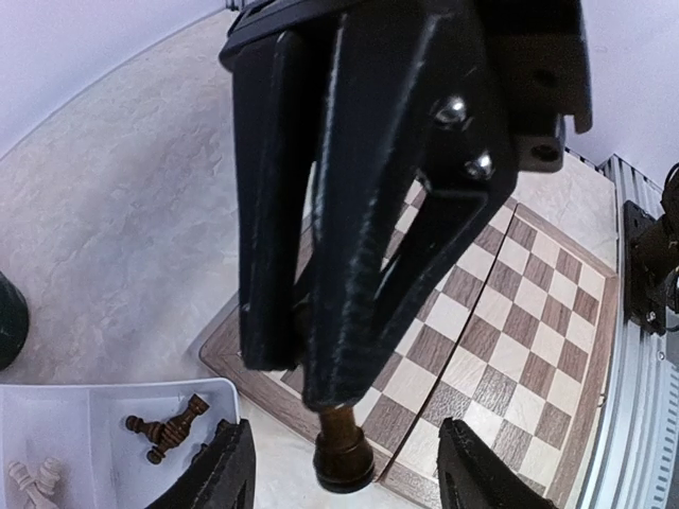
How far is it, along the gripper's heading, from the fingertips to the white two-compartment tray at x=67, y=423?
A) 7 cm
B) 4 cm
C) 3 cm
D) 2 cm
A
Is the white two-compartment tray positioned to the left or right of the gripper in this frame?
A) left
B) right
A
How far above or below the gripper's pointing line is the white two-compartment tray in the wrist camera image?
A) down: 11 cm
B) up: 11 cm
A
